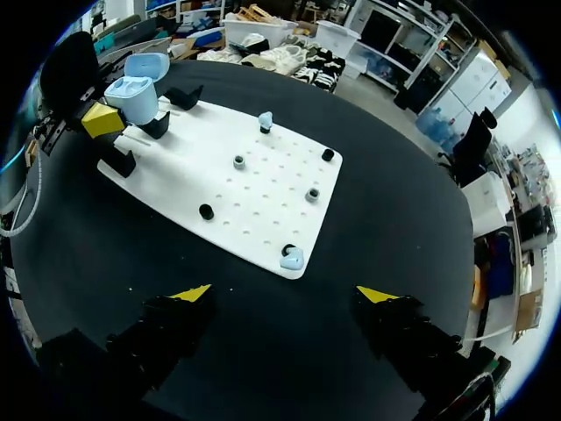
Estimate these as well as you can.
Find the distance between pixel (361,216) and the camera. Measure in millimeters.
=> 200 mm
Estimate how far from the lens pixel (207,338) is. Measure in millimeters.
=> 130 mm
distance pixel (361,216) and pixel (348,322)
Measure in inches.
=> 4.6 in
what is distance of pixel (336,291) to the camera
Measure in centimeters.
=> 16.6 cm
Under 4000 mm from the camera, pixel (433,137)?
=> Yes
